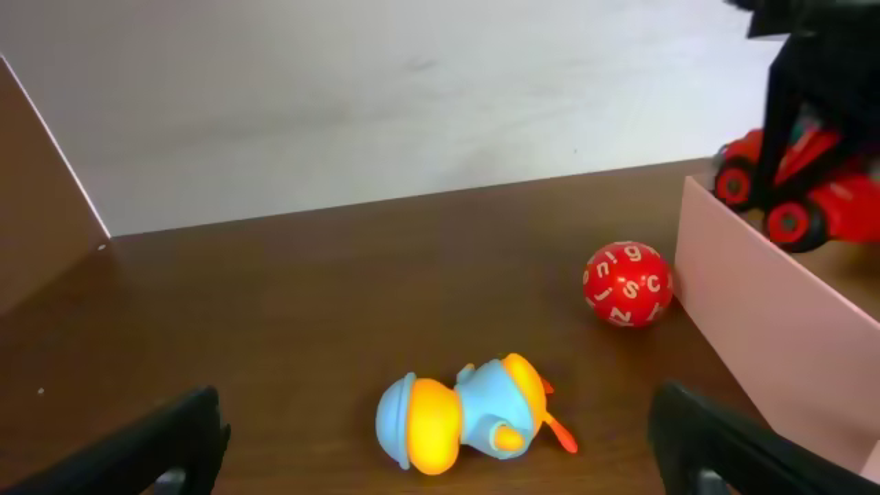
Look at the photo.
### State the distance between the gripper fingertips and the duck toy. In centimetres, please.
16.6 cm

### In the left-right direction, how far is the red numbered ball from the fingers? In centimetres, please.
13.3 cm right

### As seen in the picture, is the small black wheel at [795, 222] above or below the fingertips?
above

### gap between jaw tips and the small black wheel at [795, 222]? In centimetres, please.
25.5 cm

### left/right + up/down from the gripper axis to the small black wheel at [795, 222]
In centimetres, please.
19.8 cm right; 2.3 cm down

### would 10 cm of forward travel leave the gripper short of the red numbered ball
yes

